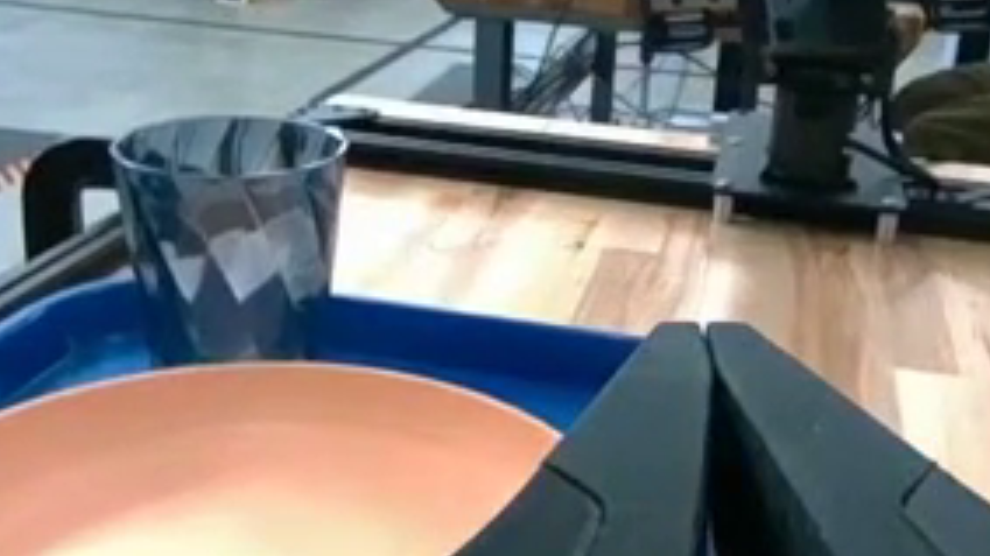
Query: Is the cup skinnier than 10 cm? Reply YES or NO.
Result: YES
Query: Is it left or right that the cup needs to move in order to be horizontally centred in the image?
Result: right
